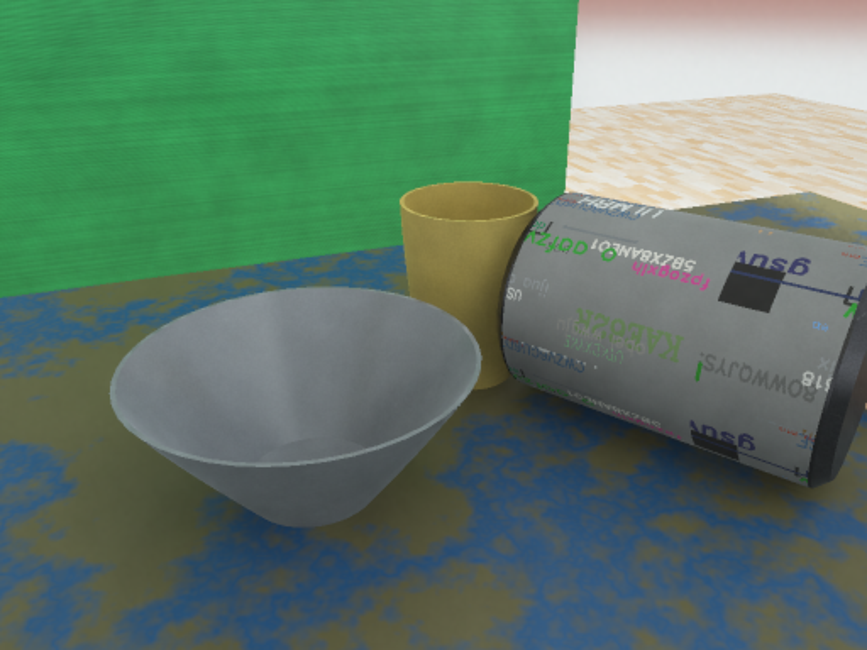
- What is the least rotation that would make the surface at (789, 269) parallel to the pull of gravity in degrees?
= 64
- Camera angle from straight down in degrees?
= 64
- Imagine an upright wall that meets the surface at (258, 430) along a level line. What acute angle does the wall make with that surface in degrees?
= 36
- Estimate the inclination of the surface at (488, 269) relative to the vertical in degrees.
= 5
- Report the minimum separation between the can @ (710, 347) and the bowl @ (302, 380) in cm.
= 2.0
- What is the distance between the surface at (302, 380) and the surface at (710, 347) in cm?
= 13.3
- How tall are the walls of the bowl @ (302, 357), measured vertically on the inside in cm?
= 4.3
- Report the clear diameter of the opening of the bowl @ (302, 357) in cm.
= 10.2
